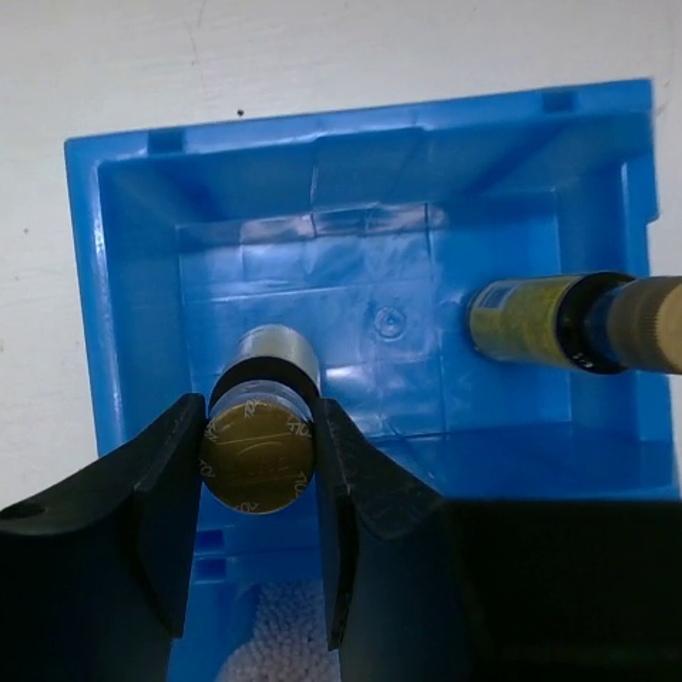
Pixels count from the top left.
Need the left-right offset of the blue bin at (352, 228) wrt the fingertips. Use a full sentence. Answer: Centering the tool tip on the blue bin at (352, 228) calls for a sideways translation of 4.3 cm to the right.
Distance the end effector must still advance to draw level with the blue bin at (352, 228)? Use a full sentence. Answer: Along the tool axis, the blue bin at (352, 228) sits beyond the tool tip by 15.6 cm.
